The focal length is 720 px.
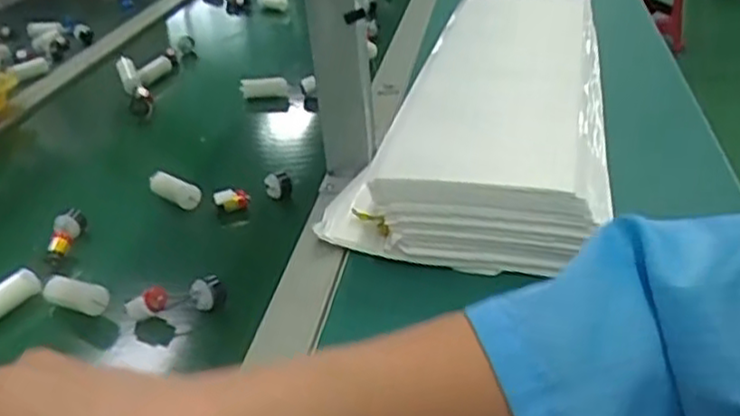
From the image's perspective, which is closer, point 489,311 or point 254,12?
point 489,311

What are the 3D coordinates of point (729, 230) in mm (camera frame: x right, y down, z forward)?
(156, 10, 314)

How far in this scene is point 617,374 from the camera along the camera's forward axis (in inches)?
10.89

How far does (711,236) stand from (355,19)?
1.068 feet

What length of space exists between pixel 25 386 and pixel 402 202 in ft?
0.981

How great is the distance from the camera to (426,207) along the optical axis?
0.500m

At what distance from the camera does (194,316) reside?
500 mm

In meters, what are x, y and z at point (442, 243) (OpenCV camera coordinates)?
(0.051, 0.025, 0.503)

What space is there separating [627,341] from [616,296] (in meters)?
0.022

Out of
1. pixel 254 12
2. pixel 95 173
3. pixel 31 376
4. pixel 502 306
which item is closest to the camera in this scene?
pixel 31 376

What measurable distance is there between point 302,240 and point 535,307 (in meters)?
0.273

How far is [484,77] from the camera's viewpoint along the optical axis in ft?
2.096

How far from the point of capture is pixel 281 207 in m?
0.632

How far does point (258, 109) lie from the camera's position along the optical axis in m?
0.835

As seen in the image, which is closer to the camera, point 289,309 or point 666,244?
point 666,244

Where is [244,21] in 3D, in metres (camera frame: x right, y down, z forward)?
(-0.197, -0.294, 1.137)

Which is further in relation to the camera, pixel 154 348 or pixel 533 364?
pixel 154 348

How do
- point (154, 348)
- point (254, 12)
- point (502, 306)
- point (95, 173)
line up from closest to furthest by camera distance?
1. point (502, 306)
2. point (154, 348)
3. point (254, 12)
4. point (95, 173)

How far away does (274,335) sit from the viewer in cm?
56.5

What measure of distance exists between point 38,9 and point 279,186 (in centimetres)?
96.3

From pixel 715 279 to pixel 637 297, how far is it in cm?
3.4

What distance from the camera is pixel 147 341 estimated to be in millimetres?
503

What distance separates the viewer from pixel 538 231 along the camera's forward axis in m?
0.488
